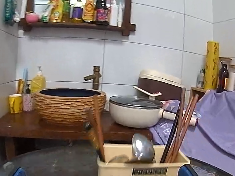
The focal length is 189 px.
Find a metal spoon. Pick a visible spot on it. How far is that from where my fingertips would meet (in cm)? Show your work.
Where the fingertips would meet: pixel (102, 161), depth ≈ 13.1 cm
Metal spoon: pixel (141, 147), depth ≈ 31.0 cm
Forward = object depth - fingertip depth = 31.0 - 13.1 = 17.9 cm
Right of the fingertips ≈ 6.6 cm
Down from the fingertips ≈ 2.4 cm
Straight-line distance = √(forward² + right² + down²) = √(17.9² + 6.6² + 2.4²) = 19.2 cm
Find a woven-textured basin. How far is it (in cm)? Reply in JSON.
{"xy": [71, 104], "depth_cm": 82.5}
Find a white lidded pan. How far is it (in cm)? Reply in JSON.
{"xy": [135, 110], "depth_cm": 85.1}
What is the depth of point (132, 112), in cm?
85.7
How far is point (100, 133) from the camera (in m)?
0.230
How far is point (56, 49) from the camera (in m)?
1.166
